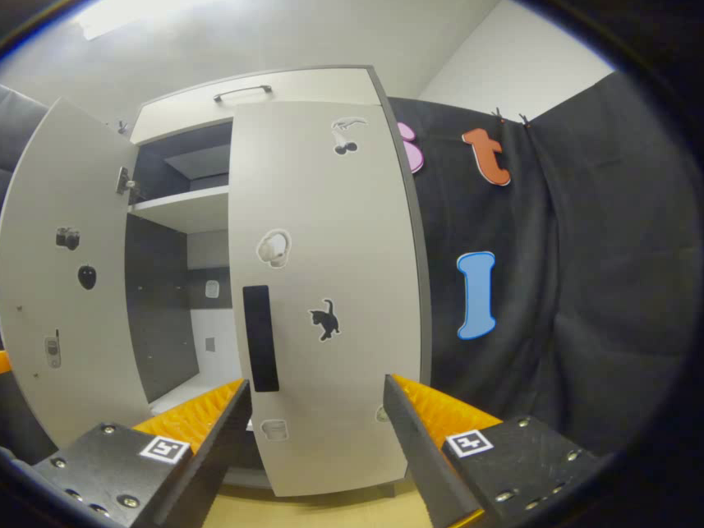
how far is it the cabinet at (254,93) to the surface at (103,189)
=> My estimate is 34.8 cm.
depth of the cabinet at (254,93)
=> It's roughly 39.3 cm from the lens.
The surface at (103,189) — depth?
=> I'd say 26.3 cm.
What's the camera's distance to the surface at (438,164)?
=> Depth: 83.9 cm.
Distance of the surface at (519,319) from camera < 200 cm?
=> Yes
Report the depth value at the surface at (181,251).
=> Estimated at 56.9 cm.
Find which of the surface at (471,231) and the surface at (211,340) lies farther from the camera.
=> The surface at (471,231) is the farther one.
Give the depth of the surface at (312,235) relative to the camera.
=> Roughly 35.3 cm.
